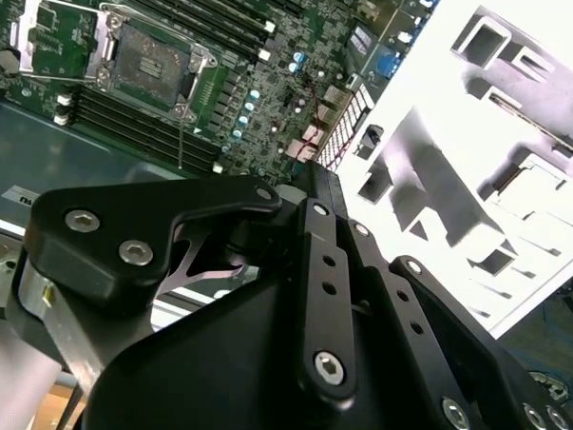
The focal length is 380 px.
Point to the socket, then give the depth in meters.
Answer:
(148,69), 0.327 meters

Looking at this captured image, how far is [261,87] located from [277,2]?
7.0cm

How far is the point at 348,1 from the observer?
0.962 ft

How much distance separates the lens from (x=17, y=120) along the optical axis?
338 mm

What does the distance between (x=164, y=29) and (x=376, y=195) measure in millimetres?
239

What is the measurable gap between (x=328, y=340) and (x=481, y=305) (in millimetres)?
501

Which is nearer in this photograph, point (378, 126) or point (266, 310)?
point (266, 310)

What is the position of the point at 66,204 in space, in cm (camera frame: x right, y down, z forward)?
(-4.4, -0.2, 7.6)

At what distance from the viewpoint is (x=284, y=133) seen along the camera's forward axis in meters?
0.36

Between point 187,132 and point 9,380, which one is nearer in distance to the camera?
point 187,132

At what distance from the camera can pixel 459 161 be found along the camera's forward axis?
379mm

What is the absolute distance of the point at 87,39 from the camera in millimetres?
318

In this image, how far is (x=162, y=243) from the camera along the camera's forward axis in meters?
0.08

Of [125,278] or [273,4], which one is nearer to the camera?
[125,278]

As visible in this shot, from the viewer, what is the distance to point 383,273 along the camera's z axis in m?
0.10

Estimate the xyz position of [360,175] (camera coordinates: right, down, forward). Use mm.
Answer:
(41, -22, 210)

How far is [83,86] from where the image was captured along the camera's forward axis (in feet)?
1.11

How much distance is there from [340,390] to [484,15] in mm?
316
